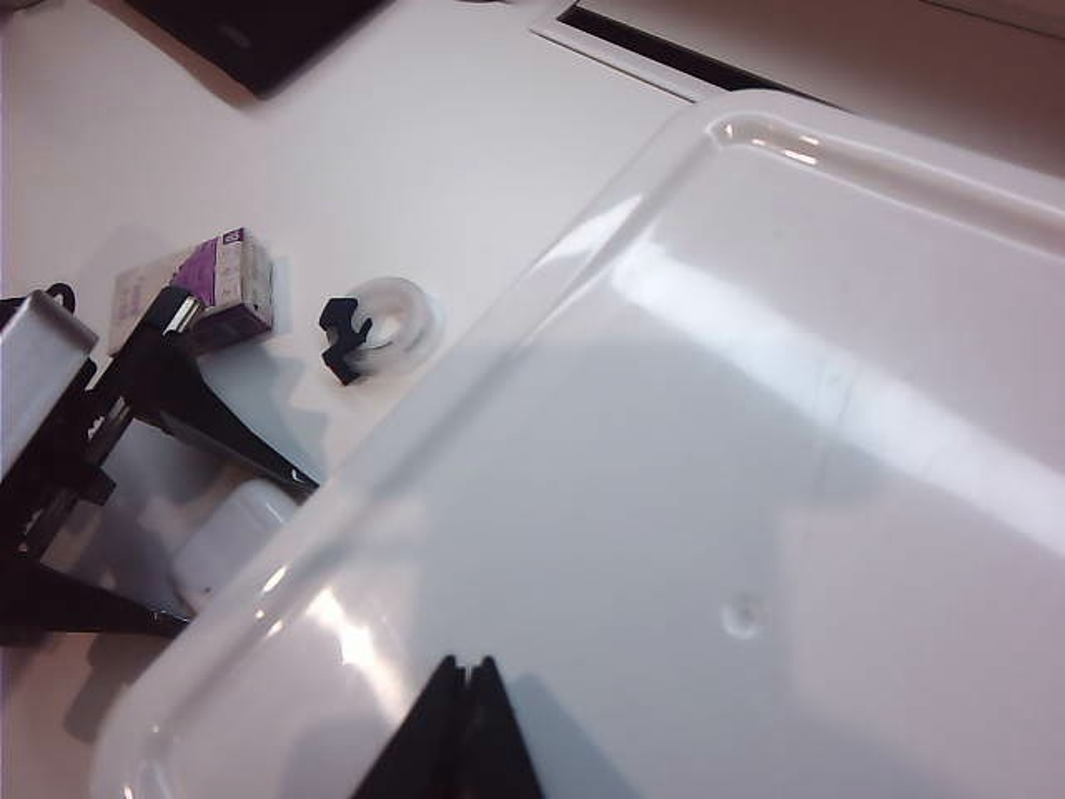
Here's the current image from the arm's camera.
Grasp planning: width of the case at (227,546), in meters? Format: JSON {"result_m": 0.025}
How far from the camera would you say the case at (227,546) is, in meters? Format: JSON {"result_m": 0.307}
